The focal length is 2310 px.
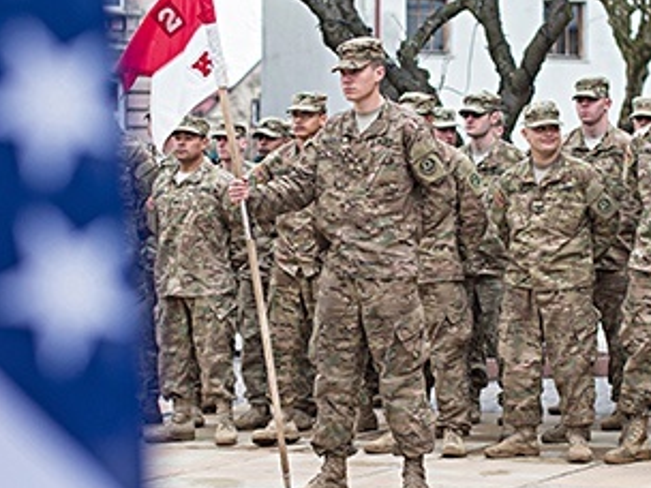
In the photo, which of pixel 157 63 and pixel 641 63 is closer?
pixel 157 63

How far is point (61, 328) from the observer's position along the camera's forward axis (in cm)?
168

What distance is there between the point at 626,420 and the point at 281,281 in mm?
2664

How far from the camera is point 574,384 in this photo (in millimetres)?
12845

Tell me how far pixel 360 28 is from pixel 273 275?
8.37 m

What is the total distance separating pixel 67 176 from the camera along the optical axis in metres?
1.71

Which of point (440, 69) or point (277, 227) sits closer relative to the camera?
point (277, 227)

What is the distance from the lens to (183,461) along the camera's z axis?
13.0 meters

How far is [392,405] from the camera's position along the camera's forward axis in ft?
34.9

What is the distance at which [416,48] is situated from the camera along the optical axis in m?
23.3

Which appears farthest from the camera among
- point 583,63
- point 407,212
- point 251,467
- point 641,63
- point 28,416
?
point 583,63

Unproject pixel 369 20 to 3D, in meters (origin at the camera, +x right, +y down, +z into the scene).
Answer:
(0.85, -4.32, 44.80)

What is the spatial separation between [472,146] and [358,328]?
5.02 metres

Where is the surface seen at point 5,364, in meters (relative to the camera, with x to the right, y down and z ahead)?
(-0.23, 0.09, 1.66)

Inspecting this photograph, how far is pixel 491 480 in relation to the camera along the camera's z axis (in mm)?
11881

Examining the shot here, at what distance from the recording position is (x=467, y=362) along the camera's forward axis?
46.5 ft

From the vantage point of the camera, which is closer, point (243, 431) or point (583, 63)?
point (243, 431)

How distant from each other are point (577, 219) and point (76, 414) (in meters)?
11.4

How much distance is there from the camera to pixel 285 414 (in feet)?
47.5

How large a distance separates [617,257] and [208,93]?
3625mm

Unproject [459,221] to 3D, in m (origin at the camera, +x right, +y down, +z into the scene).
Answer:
(0.78, -0.13, 13.53)

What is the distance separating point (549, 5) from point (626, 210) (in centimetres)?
1112

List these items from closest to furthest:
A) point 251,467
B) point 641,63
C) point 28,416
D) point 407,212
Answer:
point 28,416 → point 407,212 → point 251,467 → point 641,63
